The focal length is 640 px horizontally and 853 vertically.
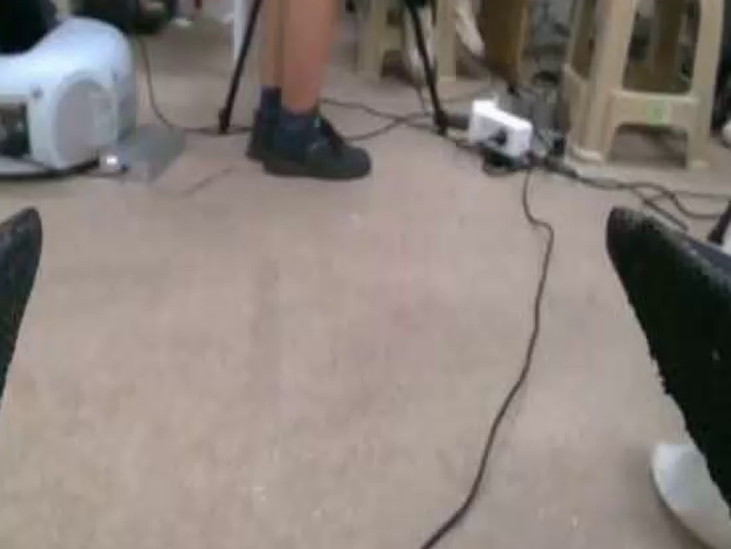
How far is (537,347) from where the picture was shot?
1170 mm

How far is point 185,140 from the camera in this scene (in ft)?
5.86

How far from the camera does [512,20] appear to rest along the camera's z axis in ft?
8.25

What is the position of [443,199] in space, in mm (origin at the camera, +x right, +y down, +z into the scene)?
(186, -140, 1618)

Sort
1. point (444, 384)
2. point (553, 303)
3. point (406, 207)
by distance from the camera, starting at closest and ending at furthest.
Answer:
point (444, 384), point (553, 303), point (406, 207)

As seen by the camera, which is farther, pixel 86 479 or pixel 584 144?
pixel 584 144

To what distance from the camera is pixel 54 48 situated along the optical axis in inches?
59.83

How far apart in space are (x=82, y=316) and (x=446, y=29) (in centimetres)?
175.1

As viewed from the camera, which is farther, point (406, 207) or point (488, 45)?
point (488, 45)

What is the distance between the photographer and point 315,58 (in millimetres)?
1607

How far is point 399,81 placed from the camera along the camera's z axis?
2.41 metres

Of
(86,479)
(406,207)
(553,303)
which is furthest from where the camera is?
(406,207)

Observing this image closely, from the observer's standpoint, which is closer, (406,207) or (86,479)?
(86,479)

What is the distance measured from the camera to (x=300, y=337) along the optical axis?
1.12m

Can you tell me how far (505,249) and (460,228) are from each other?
0.11 m

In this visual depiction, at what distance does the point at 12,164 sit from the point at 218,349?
799 millimetres

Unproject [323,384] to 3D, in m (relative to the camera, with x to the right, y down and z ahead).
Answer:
(-0.069, 0.130, 1.034)

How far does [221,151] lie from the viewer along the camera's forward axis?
5.753 ft

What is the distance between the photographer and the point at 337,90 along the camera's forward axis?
2.26 metres

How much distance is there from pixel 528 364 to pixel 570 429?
0.14m

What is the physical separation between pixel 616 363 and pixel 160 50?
205.2 centimetres

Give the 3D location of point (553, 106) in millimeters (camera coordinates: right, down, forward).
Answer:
(586, -402, 2130)

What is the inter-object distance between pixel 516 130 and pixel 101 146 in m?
1.12
